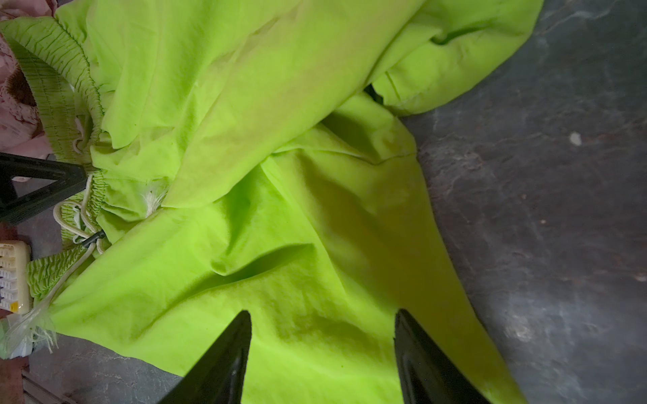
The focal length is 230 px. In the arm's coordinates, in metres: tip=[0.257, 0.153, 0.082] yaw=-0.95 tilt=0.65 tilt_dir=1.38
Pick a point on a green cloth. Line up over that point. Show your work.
Green cloth: pixel (189, 118)
Going straight down, the gripper lands at: (348, 291)
Error right in the image ~ -0.143 m
Error up in the image ~ 0.112 m
Image right, in the arm's axes = (cos(yaw), sin(yaw)) = (cos(-0.95), sin(-0.95)) = (0.582, -0.813)
Image up, in the arm's axes = (-sin(yaw), cos(yaw)) = (0.813, 0.582)
Move = error right * image right + error up * image up = -0.143 * (0.582, -0.813) + 0.112 * (0.813, 0.582) = (0.008, 0.181) m
New position = tip + move = (0.257, 0.153) + (0.008, 0.181) = (0.265, 0.334) m
Distance to move = sqrt(0.008**2 + 0.181**2) = 0.181 m
Lined up before the move (within 0.02 m)? 0.181 >= 0.02, so no
